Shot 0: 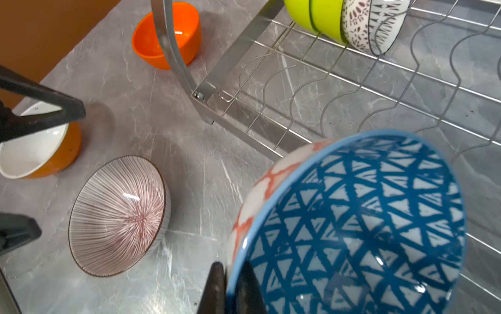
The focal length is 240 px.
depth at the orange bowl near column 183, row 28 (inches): 14.8
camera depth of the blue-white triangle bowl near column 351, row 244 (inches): 6.1
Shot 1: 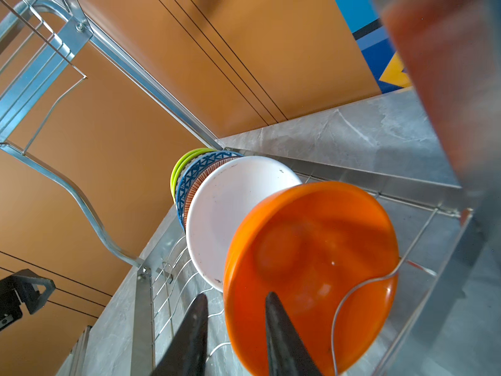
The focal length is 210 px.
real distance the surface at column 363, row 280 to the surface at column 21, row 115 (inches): 17.6
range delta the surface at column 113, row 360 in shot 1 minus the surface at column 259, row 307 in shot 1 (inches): 10.9
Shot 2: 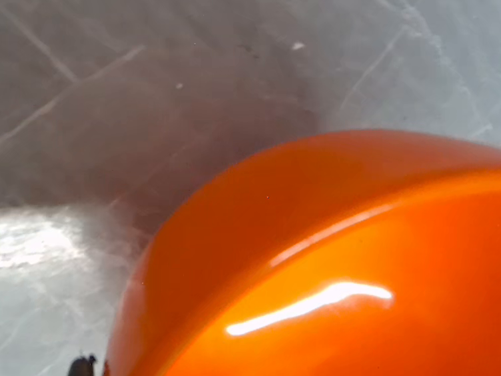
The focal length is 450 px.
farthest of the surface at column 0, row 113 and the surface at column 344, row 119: surface at column 344, row 119
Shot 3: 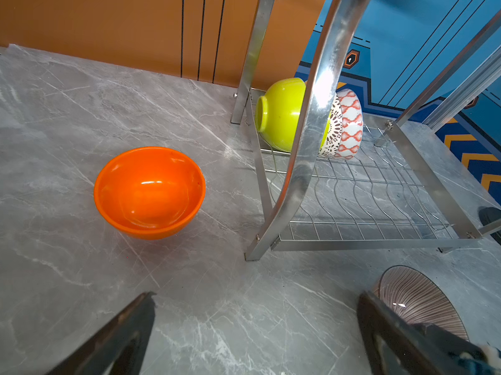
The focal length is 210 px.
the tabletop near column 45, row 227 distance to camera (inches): 9.4
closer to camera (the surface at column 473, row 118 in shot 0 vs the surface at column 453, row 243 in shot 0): surface at column 453, row 243 in shot 0
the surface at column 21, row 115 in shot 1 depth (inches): 10.8
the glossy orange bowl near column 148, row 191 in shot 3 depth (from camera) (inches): 10.6
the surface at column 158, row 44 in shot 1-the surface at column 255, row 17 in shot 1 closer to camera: surface at column 255, row 17 in shot 1
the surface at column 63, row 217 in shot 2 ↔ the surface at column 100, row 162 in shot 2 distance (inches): 0.8
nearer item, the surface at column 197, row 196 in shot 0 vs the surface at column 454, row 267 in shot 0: surface at column 454, row 267 in shot 0
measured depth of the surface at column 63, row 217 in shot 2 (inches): 5.0
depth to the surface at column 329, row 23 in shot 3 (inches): 5.0
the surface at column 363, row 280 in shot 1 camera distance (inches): 5.7
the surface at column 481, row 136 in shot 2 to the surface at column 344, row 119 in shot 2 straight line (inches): 2.0
